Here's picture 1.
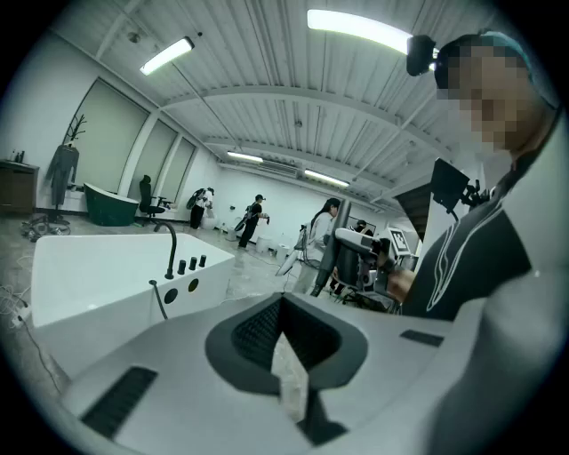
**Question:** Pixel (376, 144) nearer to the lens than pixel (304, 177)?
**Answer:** yes

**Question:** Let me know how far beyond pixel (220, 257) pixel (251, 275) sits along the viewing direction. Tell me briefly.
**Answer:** About 1.04 m further away.

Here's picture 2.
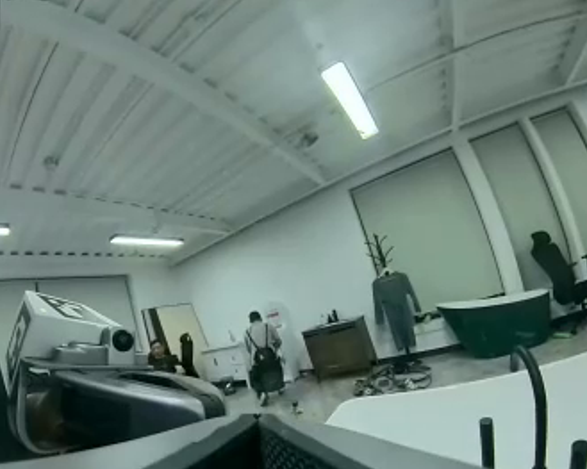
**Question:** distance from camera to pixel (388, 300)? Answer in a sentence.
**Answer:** Pixel (388, 300) sits about 3.12 m away.

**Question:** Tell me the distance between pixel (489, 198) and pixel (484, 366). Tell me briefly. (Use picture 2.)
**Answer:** Estimated: 1.95 m.

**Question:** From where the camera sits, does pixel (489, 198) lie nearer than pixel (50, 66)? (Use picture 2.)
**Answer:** no

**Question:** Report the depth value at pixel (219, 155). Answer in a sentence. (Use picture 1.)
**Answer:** It's roughly 4.11 m from the lens.

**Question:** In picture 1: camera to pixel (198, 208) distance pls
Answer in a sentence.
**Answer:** The depth is 3.50 m.

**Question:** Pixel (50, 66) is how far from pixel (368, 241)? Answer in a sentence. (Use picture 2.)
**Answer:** I'd say 3.65 m.

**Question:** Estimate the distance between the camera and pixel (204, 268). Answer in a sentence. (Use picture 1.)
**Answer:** I'd say 0.85 m.

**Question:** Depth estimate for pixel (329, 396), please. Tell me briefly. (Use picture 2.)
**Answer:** Looks like 2.61 m.

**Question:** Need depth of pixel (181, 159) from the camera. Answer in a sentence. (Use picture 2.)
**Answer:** It's 2.61 m away.

